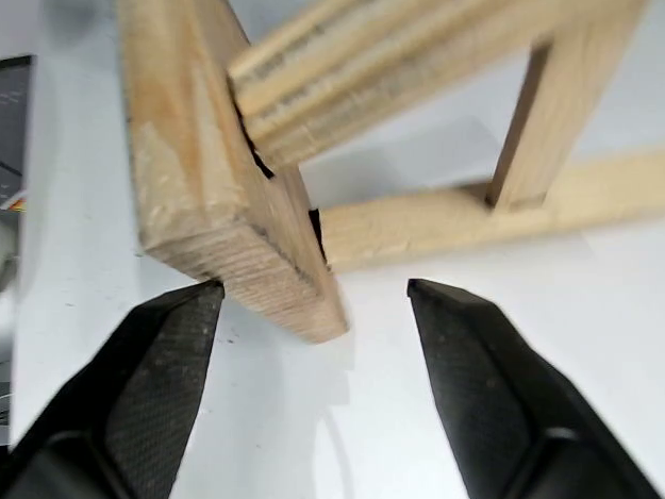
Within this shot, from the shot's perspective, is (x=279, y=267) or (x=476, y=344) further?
(x=279, y=267)

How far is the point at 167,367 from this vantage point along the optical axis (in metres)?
0.066

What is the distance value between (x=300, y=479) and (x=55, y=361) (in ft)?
0.464

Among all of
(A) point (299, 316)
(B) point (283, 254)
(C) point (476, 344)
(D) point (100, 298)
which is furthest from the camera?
(D) point (100, 298)

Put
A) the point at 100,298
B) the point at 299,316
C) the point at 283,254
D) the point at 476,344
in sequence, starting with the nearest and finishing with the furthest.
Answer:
the point at 476,344
the point at 283,254
the point at 299,316
the point at 100,298

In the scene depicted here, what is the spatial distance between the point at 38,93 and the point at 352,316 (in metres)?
0.323

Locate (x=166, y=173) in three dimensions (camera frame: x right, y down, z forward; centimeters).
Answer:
(-3.8, -1.7, 7.5)

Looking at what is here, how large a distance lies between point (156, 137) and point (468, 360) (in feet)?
0.284

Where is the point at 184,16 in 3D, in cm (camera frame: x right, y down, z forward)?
(-4.3, -6.7, 9.7)

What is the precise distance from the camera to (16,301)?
7.15 inches

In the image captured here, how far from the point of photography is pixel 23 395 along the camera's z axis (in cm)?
15.5

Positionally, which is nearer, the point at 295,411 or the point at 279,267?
the point at 279,267

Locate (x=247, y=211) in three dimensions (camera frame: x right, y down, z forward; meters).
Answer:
(-0.019, -0.008, 0.072)

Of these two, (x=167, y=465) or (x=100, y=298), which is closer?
(x=167, y=465)

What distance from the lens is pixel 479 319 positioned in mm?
68

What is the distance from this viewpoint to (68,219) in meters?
0.209

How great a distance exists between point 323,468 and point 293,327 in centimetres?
6.5

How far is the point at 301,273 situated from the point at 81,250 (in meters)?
0.174

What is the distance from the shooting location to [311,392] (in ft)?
0.505

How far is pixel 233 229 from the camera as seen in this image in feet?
0.238

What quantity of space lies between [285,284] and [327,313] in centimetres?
3.8

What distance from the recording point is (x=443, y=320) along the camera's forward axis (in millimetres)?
78

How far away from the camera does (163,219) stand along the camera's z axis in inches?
2.82
